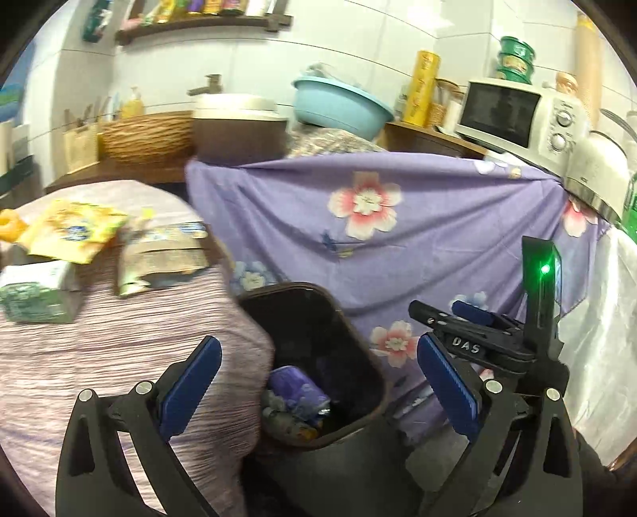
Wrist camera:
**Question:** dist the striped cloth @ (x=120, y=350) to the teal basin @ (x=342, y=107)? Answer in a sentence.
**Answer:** It comes to 70.5 centimetres.

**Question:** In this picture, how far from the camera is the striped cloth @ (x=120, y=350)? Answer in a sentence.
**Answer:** The depth is 13.6 centimetres.

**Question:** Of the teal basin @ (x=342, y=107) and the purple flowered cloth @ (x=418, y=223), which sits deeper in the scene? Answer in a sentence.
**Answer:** The teal basin sits farther back.

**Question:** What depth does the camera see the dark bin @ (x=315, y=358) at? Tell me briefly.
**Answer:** Close to 54.7 centimetres.

